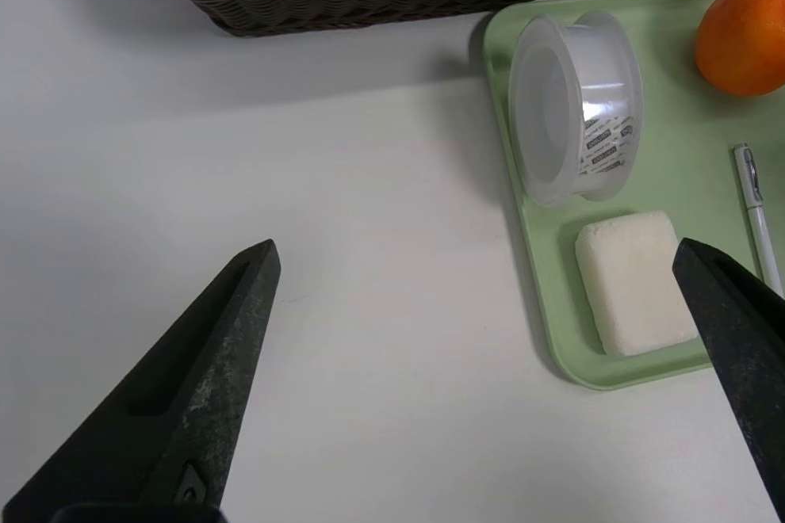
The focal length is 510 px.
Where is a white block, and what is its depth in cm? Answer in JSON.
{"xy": [628, 244], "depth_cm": 31.7}
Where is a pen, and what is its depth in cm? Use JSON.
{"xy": [744, 155], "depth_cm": 35.8}
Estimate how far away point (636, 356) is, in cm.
33.3
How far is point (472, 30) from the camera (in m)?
0.363
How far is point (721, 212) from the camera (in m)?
0.359
